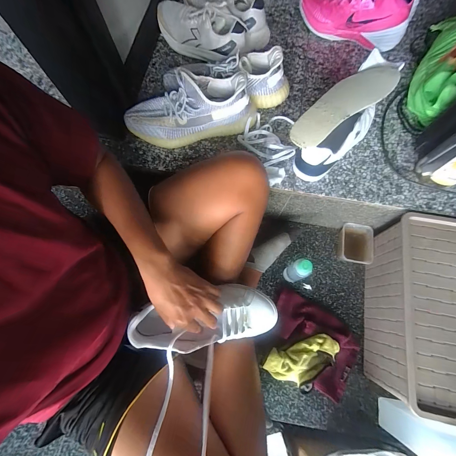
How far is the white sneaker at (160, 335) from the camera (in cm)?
47.4
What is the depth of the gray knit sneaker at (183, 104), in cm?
54.7
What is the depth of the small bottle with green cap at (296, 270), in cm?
60.8
